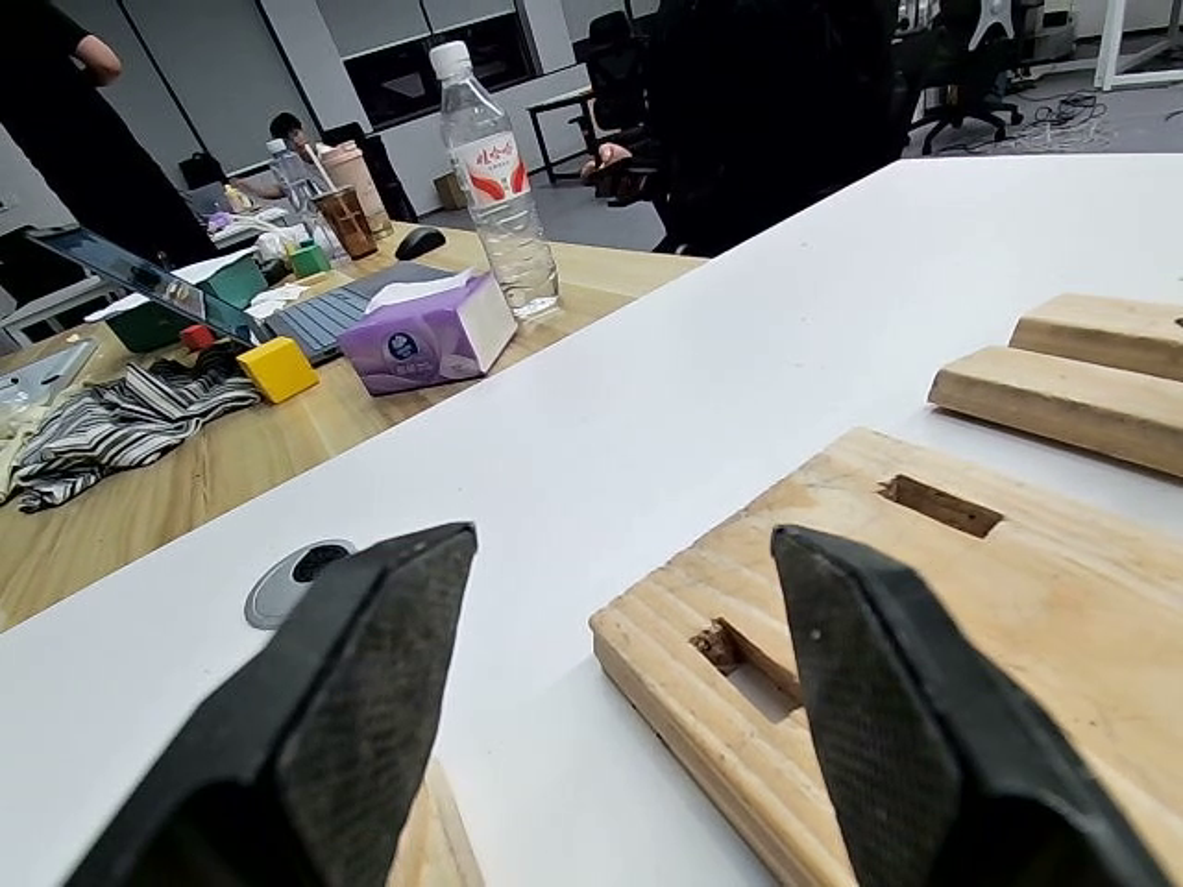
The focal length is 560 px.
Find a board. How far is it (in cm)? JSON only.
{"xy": [1119, 414], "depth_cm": 20.7}
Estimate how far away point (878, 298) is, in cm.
36.9
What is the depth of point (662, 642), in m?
0.174
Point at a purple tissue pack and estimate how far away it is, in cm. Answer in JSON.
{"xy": [440, 337], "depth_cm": 44.8}
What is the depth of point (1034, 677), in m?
0.138
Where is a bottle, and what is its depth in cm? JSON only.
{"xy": [477, 133], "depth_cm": 47.4}
